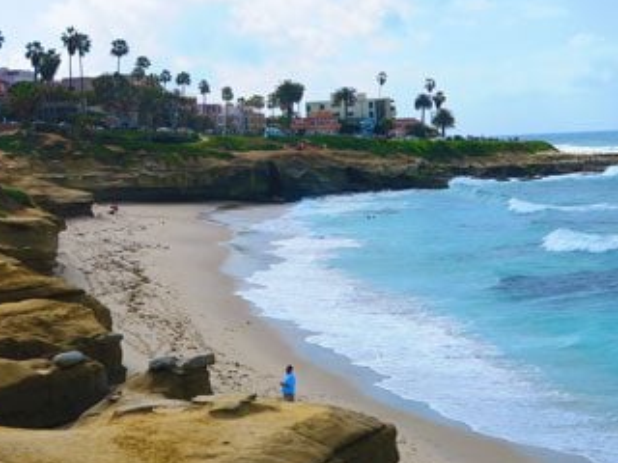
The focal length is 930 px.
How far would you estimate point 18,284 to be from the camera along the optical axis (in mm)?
17967

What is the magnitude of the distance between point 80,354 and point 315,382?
25.1 ft

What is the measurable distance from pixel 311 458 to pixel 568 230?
41367mm

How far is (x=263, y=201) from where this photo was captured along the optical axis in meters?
74.7

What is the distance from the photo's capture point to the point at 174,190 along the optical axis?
69.1m

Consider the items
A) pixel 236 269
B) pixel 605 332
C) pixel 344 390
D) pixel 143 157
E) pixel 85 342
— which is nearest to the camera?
pixel 85 342

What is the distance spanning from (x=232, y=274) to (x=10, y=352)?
2099cm

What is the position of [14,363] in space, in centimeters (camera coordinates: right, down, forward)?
(-408, 183, 1307)

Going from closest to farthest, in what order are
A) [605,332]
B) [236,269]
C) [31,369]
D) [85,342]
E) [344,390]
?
[31,369] → [85,342] → [344,390] → [605,332] → [236,269]

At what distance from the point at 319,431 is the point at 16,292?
940 cm

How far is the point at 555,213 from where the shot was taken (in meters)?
60.5

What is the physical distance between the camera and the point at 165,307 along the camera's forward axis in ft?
91.1

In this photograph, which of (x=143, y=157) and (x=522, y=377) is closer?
(x=522, y=377)

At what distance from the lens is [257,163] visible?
248 feet

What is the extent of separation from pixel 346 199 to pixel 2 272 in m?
58.5

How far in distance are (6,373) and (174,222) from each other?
41115 mm

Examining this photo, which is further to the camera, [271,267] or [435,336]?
[271,267]

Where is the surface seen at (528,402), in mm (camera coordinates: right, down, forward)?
(4518, 3517, 19313)

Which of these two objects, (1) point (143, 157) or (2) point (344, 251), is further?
(1) point (143, 157)

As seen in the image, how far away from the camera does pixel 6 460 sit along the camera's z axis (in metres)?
9.00

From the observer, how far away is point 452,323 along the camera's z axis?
26.6 m

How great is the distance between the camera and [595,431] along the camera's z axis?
17.5m

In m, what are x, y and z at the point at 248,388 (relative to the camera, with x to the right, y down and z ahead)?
(-1.26, 3.25, 19.45)
